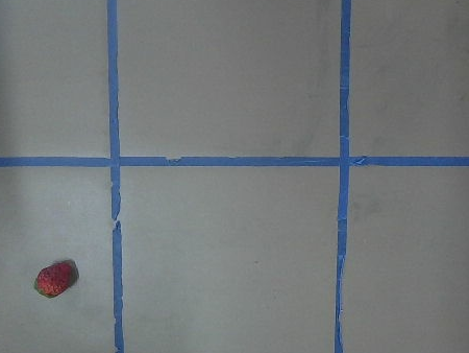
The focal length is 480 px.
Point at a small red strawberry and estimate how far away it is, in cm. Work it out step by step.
Pixel: (58, 277)
Opposite edges: (50, 267), (62, 292)
Apparent size = sqrt((62 - 50)^2 + (292 - 267)^2) = 28 px
True size: about 3.0 cm
Distance from the camera = focal length * true size / apparent size = 480 * 3.0 / 28 = 51.4 cm
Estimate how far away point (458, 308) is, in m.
0.533
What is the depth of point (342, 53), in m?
0.504
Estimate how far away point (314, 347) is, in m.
0.538
